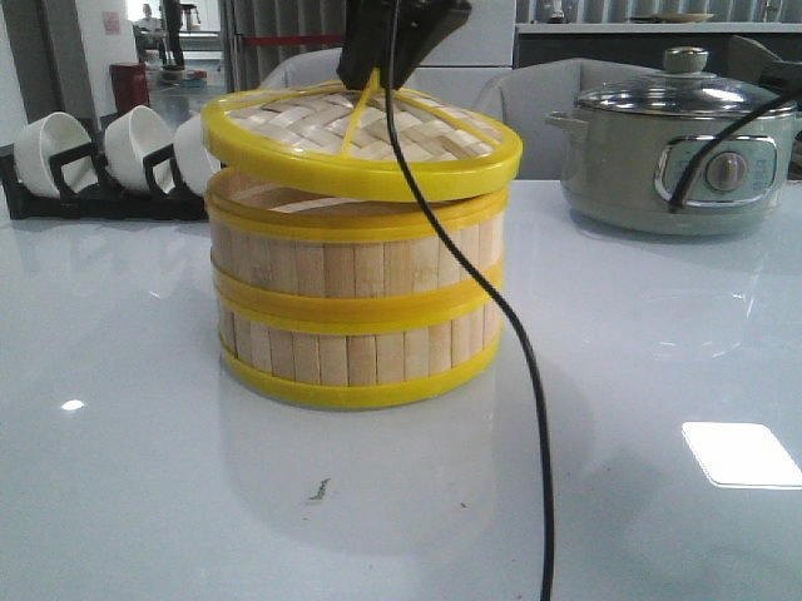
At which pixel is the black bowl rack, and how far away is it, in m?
(83, 189), 0.846 m
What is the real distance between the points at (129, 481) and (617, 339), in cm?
36.3
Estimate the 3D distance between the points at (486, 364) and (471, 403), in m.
0.05
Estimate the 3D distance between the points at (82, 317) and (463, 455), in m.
0.36
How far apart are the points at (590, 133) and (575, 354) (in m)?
0.33
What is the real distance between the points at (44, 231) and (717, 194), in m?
0.77
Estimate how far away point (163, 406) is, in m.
0.41
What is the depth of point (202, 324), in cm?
52.1
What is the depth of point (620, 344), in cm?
48.6
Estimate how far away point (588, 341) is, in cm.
49.1
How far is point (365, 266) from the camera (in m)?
0.37
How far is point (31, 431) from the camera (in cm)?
38.6
